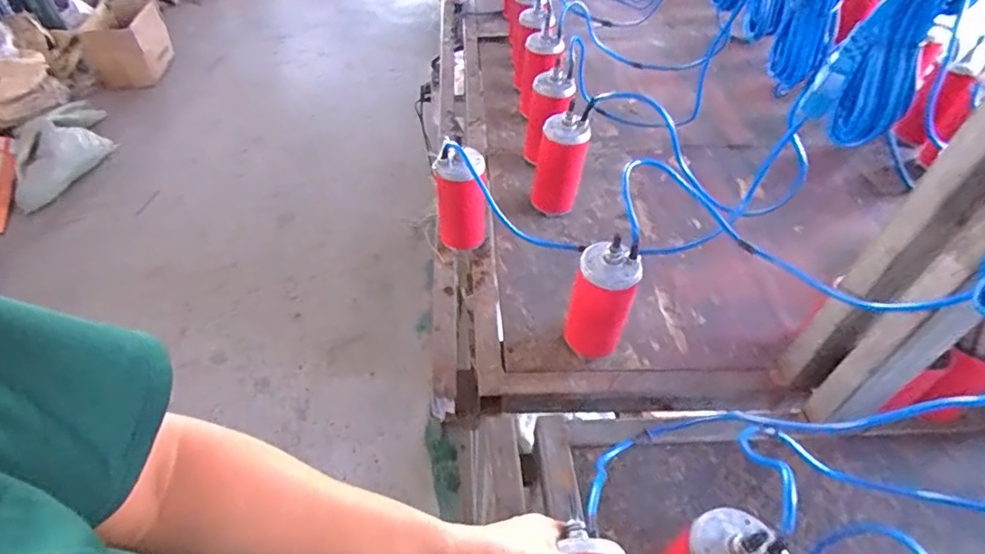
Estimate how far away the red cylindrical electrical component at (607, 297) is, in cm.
72.3
